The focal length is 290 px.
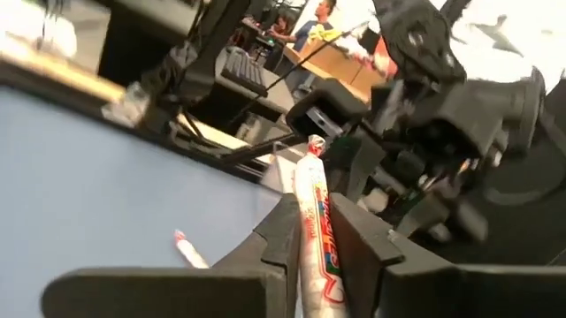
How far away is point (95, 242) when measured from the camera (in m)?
0.292

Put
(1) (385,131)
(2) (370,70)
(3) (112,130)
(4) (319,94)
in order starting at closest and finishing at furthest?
(4) (319,94) → (1) (385,131) → (3) (112,130) → (2) (370,70)

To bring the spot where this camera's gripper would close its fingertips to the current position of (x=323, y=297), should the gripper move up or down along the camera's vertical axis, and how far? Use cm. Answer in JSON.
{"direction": "down", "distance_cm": 1.7}

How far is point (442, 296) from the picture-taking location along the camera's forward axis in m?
0.039

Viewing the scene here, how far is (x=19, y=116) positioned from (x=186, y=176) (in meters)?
0.233

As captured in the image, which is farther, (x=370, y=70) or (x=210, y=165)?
(x=370, y=70)

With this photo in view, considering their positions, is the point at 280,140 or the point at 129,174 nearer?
the point at 129,174

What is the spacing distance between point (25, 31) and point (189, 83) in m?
1.076

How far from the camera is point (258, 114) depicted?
915 mm

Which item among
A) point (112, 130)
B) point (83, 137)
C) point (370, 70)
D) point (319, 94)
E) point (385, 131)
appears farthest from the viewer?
point (370, 70)

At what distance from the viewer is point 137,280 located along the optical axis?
0.112 ft

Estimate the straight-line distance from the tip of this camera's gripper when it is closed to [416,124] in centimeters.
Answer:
15.2

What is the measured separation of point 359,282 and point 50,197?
364mm

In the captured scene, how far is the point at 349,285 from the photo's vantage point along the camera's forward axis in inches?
3.07

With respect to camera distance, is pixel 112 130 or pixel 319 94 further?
pixel 112 130

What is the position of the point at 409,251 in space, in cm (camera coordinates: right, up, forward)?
(2.8, -2.0, 6.3)

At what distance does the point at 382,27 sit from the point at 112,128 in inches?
17.09

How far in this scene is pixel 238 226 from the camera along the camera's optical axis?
0.429m

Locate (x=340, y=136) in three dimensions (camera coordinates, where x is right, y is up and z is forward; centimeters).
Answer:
(4.4, 2.0, 22.6)

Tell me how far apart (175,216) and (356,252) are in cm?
35.3

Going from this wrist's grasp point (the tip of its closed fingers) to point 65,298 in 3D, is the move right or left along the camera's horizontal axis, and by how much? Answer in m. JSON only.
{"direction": "left", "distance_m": 0.037}

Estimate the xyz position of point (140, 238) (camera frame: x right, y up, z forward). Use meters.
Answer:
(-0.165, -0.087, 0.323)

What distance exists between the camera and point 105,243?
29.7 centimetres

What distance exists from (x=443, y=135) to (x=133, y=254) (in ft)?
1.037

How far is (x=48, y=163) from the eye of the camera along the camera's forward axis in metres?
0.345

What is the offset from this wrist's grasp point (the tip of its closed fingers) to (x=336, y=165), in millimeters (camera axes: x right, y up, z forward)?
(32, 16, 126)

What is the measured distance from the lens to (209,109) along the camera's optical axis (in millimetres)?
857
